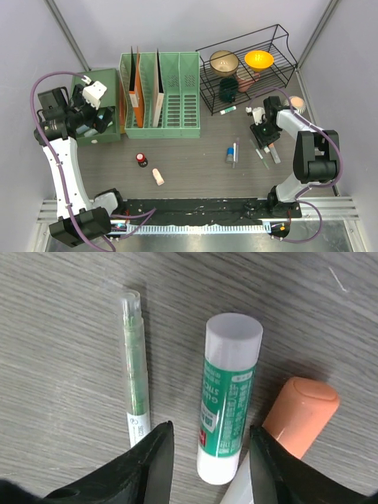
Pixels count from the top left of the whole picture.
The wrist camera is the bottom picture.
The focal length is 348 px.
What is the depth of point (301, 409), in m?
0.13
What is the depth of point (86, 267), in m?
0.12
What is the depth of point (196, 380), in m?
0.15
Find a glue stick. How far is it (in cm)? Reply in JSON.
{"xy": [224, 402], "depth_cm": 13.0}
